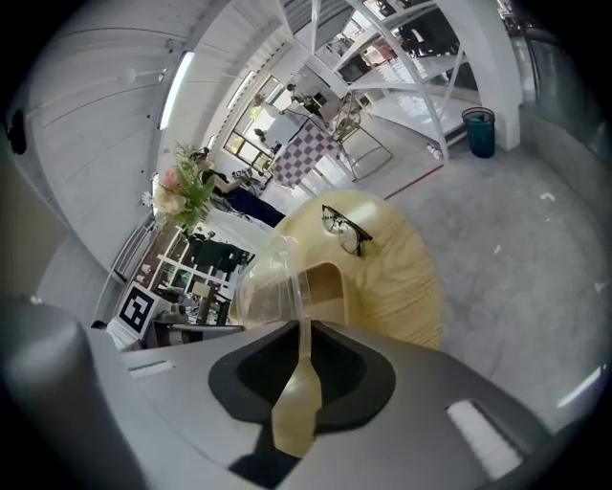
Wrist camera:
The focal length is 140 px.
[request] What's the camera depth reading for point (281, 156)? A rough figure will do. Say it as you would aloud.
[reply] Fifty-one inches.
[request] Please compute the straight-line distance between point (349, 148) and the brown container at (327, 284). A rough figure will do. Say it as you would aloud.
[reply] Ninety-two inches.
[request] The brown container at (327, 284) is how far from the camera? A rough figure will do. Say it as you would aloud.
[reply] Eight inches.
